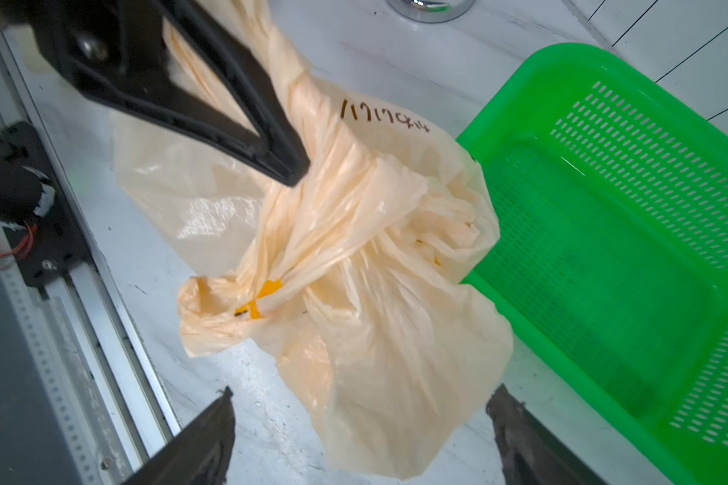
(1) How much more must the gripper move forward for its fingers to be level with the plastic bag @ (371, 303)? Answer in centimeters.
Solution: To be level with the plastic bag @ (371, 303), the gripper must still advance 3.3 centimeters.
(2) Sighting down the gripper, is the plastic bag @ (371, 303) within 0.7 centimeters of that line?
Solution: Nope.
